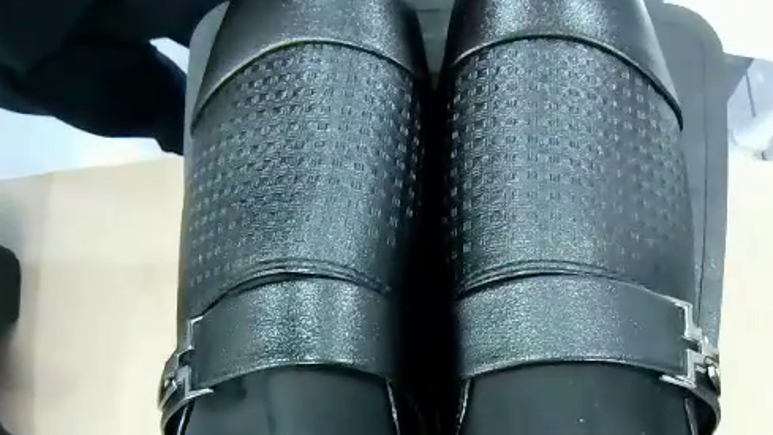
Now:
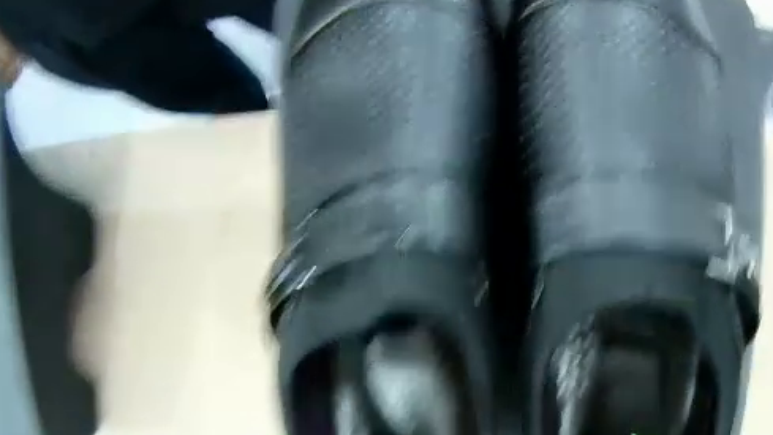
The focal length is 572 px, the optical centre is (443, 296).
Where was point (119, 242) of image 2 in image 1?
[40, 295]
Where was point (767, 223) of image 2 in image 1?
[731, 272]
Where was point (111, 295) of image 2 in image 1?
[34, 352]
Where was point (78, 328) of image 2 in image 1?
[2, 386]
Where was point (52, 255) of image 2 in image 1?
out of view
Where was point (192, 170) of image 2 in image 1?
[113, 217]
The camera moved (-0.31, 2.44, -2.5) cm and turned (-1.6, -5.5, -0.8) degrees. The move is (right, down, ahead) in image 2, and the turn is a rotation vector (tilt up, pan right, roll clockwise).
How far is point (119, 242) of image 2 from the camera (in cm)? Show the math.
In image 1: (40, 295)
Lens distortion: too large to triangulate
Estimated depth ≈ 34.9 cm
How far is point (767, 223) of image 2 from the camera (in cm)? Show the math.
In image 1: (731, 272)
Lens distortion: too large to triangulate
Estimated depth ≈ 30.4 cm
